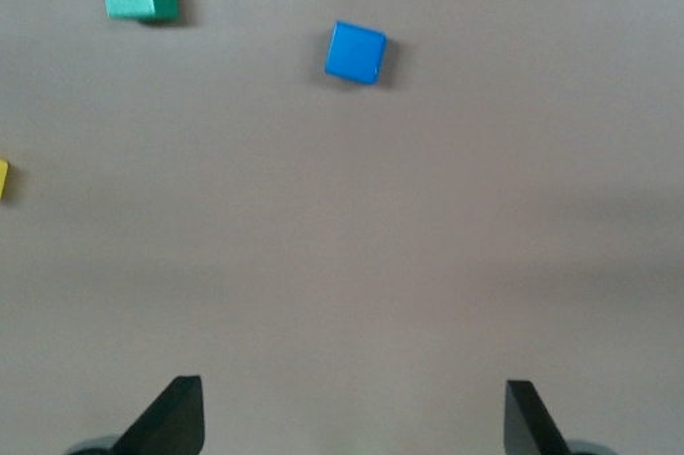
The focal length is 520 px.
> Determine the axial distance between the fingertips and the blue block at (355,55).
334 millimetres in the pointing direction.
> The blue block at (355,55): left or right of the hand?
The blue block at (355,55)? left.
